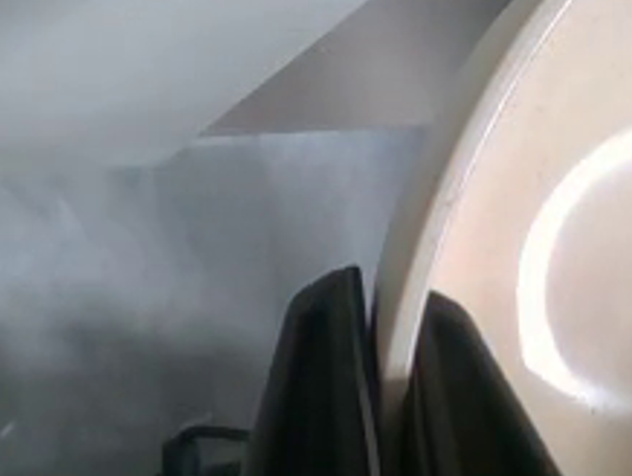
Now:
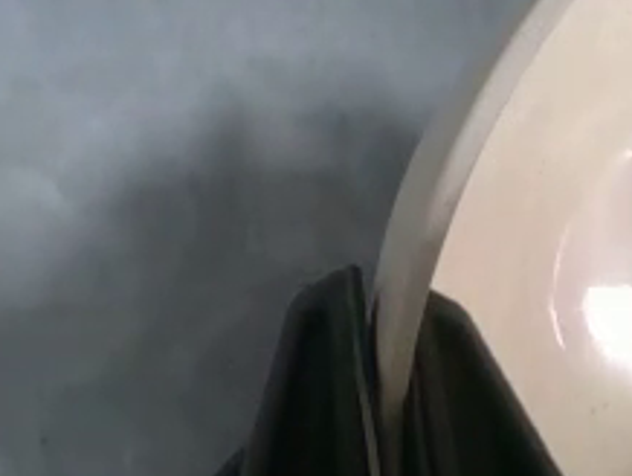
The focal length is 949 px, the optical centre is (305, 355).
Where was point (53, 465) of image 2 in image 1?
out of view
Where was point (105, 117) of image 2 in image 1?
out of view
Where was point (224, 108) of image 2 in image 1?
out of view
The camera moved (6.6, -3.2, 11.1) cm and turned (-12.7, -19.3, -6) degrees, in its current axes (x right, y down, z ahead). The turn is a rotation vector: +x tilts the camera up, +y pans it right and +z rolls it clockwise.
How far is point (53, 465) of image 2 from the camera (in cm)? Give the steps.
Same point in image 1: out of view, so can't triangulate
Depth ~ 65.6 cm
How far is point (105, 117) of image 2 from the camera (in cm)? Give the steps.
Same point in image 1: out of view, so can't triangulate
Depth ~ 59.8 cm
